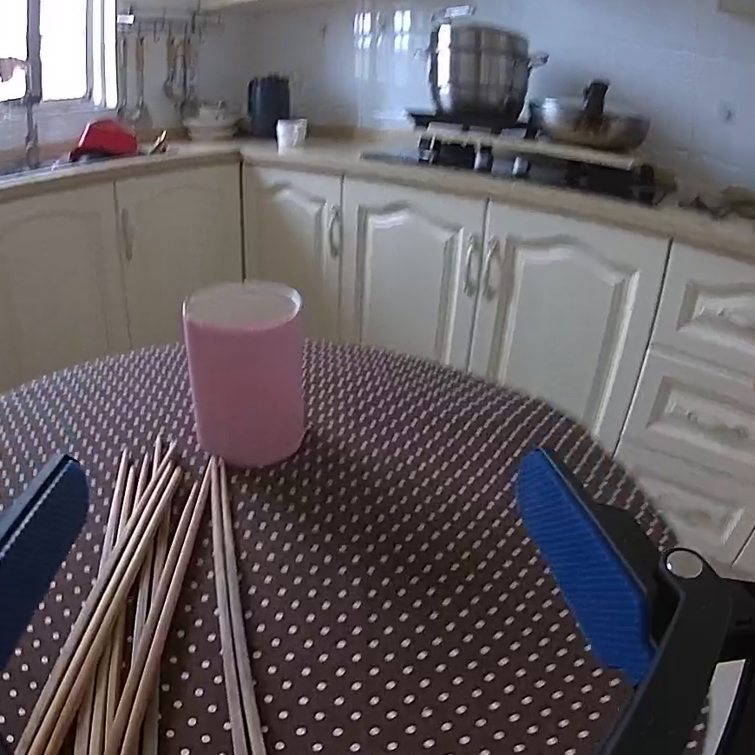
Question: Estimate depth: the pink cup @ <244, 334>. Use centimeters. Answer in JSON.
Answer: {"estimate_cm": 34.4}

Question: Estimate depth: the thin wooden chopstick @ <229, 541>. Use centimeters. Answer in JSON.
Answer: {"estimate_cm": 30.6}

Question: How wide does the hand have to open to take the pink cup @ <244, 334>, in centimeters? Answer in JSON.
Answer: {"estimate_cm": 8.1}

